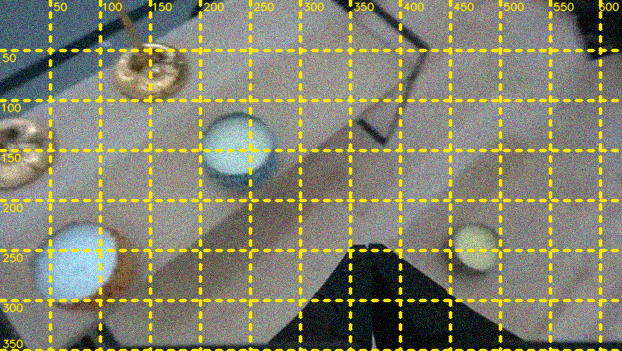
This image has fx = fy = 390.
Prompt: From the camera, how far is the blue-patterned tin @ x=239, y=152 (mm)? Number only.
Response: 312

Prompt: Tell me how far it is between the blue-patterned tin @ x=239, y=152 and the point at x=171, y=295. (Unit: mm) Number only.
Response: 220

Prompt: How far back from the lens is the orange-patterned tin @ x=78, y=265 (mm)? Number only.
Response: 266

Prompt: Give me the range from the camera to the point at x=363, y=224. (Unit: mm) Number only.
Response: 479

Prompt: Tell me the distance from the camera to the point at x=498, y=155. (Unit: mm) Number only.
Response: 529

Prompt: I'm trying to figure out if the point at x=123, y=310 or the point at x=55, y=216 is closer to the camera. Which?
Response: point at x=55, y=216

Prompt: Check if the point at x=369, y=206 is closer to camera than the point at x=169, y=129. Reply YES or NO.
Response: NO

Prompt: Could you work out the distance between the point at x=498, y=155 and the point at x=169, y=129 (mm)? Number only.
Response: 425

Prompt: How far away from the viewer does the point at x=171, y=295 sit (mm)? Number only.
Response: 435

